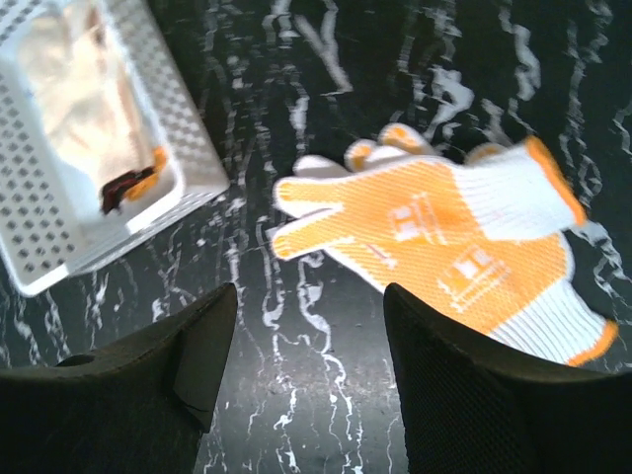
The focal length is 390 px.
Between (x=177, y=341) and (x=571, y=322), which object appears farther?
(x=571, y=322)

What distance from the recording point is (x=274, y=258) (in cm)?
35.7

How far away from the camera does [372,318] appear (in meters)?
0.332

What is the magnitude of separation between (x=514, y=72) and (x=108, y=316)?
457 millimetres

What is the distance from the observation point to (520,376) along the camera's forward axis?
61 mm

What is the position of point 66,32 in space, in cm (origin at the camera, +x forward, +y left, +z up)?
(37.7, 24.6, 20.6)

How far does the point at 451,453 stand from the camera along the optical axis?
7.7 cm

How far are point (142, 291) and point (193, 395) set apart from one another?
351mm

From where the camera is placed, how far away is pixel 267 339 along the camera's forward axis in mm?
367

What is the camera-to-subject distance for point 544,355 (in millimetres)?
278

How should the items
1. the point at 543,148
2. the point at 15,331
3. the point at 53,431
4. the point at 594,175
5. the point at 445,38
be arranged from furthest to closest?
the point at 15,331 > the point at 445,38 > the point at 594,175 > the point at 543,148 > the point at 53,431

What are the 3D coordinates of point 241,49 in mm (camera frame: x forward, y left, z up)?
(350, 68, 174)

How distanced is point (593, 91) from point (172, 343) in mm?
315

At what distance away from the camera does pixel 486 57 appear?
0.939 feet

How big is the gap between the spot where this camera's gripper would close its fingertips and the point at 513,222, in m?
0.182

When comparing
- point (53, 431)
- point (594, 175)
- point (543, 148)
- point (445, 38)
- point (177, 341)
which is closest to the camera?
point (53, 431)

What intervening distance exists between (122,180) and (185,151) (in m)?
0.074

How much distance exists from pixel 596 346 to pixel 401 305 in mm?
233

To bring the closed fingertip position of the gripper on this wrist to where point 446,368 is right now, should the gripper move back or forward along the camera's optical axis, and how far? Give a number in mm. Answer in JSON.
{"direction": "back", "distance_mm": 69}

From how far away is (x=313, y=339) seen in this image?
351 millimetres

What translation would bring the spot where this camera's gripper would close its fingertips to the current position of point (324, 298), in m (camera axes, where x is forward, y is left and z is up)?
(0.195, -0.009, -0.031)

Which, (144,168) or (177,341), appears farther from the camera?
(144,168)

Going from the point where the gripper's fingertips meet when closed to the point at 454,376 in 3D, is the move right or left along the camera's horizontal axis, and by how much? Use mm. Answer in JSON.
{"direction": "right", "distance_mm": 29}

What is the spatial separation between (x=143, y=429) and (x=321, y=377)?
299 mm

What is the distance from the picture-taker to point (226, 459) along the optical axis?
1.297 ft

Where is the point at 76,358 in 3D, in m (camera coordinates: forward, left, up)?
(0.076, 0.047, -0.023)

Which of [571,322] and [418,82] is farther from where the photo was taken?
[418,82]
